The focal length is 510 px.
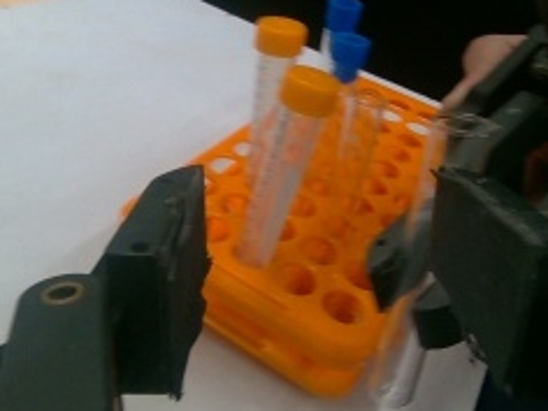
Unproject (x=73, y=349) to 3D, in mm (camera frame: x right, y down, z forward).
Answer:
(-24, 17, 60)

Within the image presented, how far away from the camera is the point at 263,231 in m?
0.206

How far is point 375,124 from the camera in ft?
0.717

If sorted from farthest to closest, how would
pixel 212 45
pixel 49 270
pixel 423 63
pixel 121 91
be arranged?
1. pixel 423 63
2. pixel 212 45
3. pixel 121 91
4. pixel 49 270

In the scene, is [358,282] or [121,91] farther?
[121,91]

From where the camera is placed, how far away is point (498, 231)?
7.9 centimetres

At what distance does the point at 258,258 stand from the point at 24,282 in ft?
0.391

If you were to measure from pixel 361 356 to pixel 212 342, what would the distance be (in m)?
0.076

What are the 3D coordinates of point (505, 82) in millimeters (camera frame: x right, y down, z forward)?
(85, -46, 186)

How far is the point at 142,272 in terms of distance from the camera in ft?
0.240

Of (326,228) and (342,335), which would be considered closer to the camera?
(342,335)

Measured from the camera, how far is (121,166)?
32.5 centimetres

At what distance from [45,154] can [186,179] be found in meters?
0.261

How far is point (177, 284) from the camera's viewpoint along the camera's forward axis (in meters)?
0.079

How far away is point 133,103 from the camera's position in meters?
0.387

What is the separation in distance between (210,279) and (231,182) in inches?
2.46

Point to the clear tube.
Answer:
[414,268]

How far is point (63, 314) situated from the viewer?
0.217 feet
